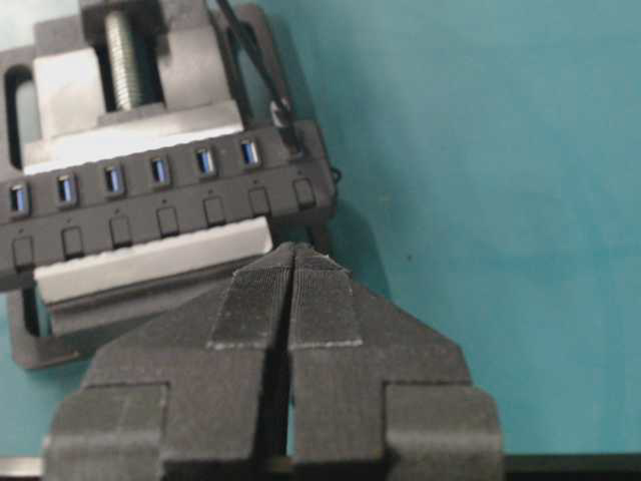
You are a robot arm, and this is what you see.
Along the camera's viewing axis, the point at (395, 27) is 40 centimeters out.
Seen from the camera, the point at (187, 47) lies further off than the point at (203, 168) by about 6 centimeters.
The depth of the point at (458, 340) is 33 centimeters.
